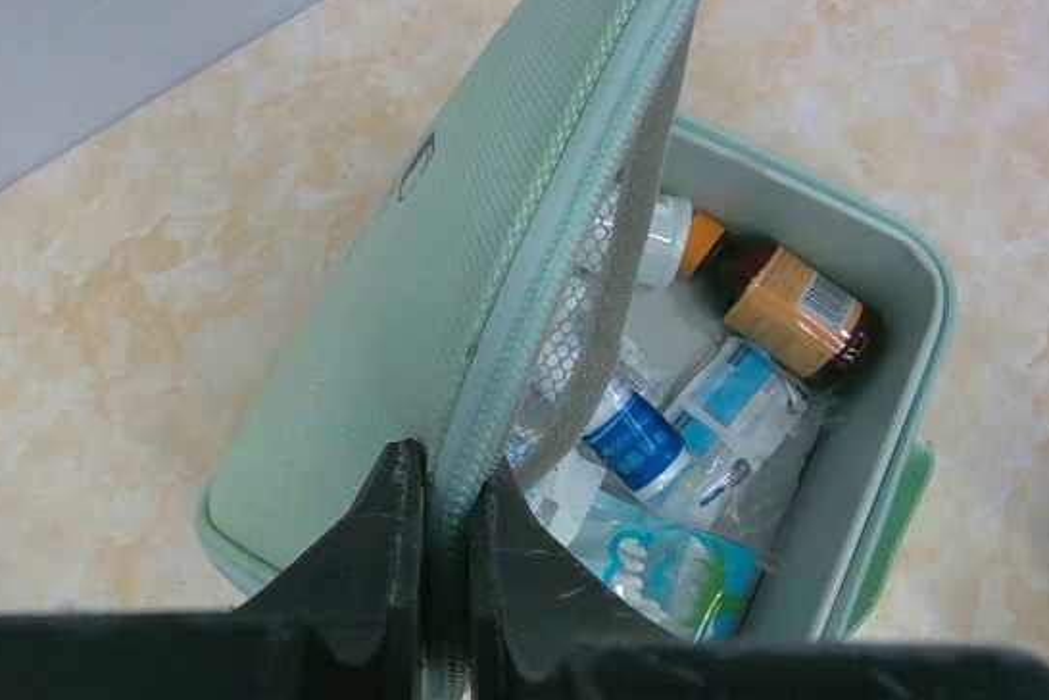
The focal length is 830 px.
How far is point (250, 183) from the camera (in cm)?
45.1
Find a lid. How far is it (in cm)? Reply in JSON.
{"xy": [406, 364], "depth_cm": 16.1}
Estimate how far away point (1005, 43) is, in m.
0.476
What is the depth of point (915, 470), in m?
0.343
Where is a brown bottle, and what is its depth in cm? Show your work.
Position in the image: (786, 306)
Opposite edges: (686, 237), (857, 358)
Size in the image = sqrt((857 - 686)^2 + (358 - 237)^2) = 209 px
Physical size: about 9.5 cm
Distance from the camera = focal length * physical size / size in the image = 830 * 9.5 / 209 = 37.7 cm
